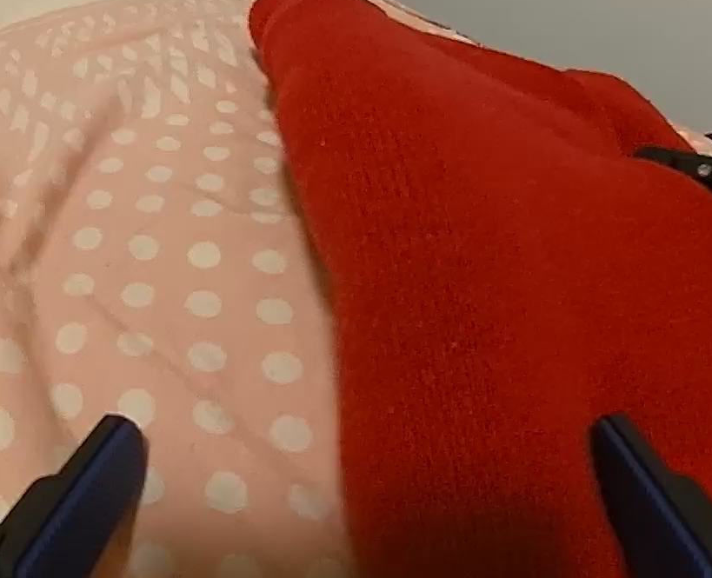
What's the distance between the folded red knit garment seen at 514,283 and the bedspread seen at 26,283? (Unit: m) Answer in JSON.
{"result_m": 0.132}
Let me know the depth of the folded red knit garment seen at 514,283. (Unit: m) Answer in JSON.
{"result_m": 0.112}
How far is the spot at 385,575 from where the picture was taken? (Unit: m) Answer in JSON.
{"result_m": 0.094}
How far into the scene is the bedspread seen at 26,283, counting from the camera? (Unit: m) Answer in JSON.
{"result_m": 0.133}
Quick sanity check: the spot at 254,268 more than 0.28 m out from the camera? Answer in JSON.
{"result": false}
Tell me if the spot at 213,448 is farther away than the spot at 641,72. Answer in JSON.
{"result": false}
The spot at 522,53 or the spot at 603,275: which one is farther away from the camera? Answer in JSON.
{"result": "spot at 522,53"}
